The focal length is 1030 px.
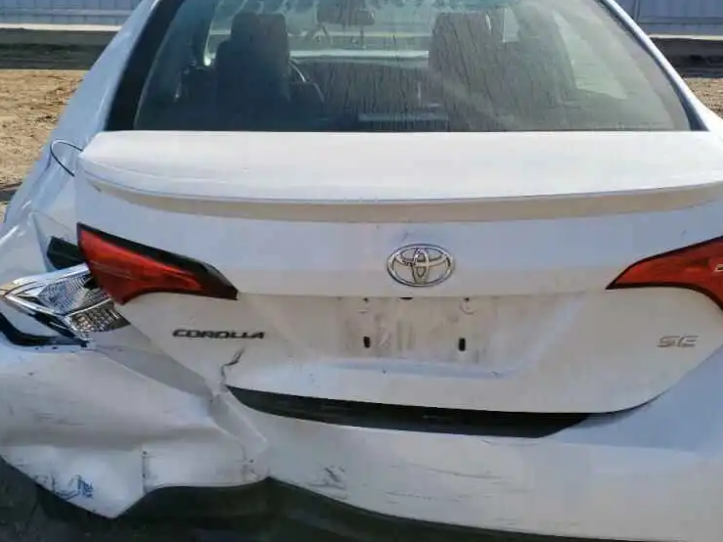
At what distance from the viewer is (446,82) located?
267 cm

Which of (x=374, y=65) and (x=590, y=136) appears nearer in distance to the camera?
(x=590, y=136)

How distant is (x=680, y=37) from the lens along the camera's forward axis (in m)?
16.8

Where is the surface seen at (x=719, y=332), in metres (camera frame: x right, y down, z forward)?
(0.69, 0.12, 2.01)

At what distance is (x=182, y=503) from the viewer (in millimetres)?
2091

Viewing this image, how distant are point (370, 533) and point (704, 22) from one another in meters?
16.7

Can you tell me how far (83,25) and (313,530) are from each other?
15641 mm

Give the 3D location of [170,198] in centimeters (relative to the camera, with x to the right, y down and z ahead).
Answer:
(-36, -14, 193)

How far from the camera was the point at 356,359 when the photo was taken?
1.98 meters

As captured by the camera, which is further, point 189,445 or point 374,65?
point 374,65

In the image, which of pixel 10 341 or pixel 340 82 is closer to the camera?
pixel 10 341

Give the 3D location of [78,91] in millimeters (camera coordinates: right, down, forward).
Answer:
(-790, -501, 2892)

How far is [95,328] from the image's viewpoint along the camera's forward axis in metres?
2.07

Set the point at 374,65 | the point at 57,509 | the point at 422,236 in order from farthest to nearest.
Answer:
the point at 374,65 > the point at 57,509 > the point at 422,236

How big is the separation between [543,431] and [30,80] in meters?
11.7

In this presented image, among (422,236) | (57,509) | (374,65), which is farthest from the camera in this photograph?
(374,65)

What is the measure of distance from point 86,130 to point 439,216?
100 centimetres

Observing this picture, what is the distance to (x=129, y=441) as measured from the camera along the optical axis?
2096 millimetres

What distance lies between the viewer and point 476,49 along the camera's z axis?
2.83m

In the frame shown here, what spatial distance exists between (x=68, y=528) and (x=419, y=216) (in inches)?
62.7

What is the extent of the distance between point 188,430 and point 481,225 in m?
0.71

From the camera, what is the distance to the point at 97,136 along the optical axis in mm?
2331

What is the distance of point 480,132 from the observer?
2403 millimetres
